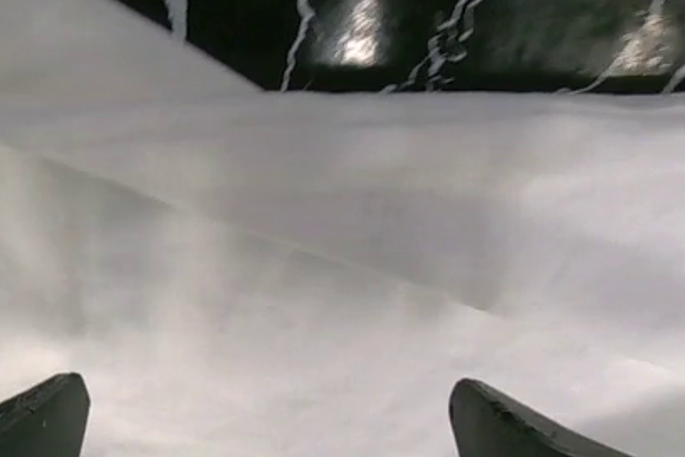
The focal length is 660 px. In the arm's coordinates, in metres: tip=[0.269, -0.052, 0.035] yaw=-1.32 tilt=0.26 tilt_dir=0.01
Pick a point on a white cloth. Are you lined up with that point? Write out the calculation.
White cloth: pixel (271, 276)
Spot straight below the gripper: (262, 329)
Gap right in the image ~ 0.002 m
Gap up in the image ~ 0.017 m
Image right, in the arm's axes = (cos(yaw), sin(yaw)) = (cos(-1.32), sin(-1.32)) = (0.248, -0.969)
Image up, in the arm's axes = (-sin(yaw), cos(yaw)) = (0.969, 0.248)
Move = gap right * image right + gap up * image up = 0.002 * (0.248, -0.969) + 0.017 * (0.969, 0.248) = (0.017, 0.002) m
New position = tip + move = (0.269, -0.052) + (0.017, 0.002) = (0.286, -0.050) m
Distance to move = sqrt(0.017**2 + 0.002**2) = 0.017 m
Lined up (within 0.02 m)? 0.017 < 0.02, so yes
